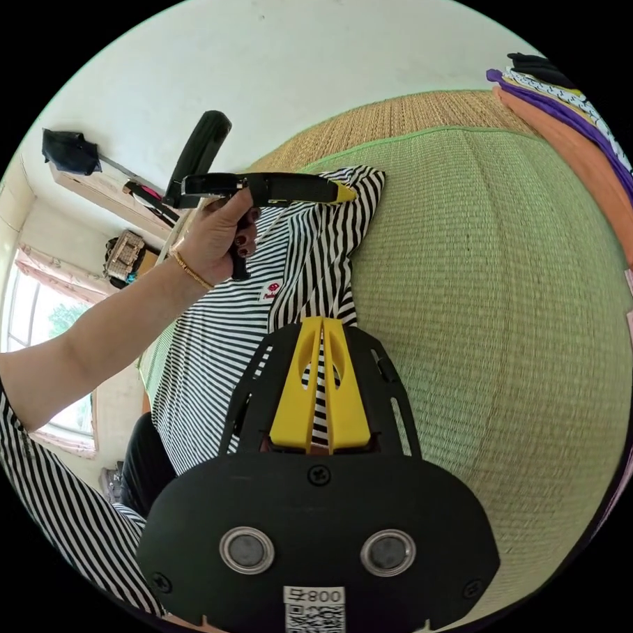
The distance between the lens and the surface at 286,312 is 24.2 centimetres.
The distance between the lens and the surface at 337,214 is 25.4 centimetres.
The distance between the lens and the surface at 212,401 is 31.8 centimetres.
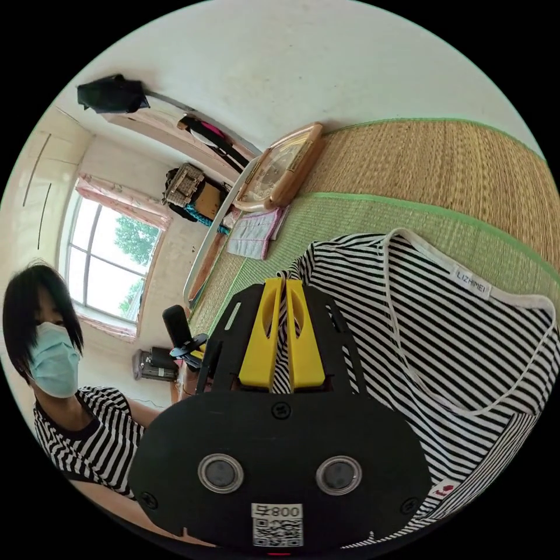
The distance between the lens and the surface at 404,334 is 17.3 centimetres.
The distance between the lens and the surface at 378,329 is 20.1 centimetres.
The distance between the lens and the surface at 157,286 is 282.7 centimetres.
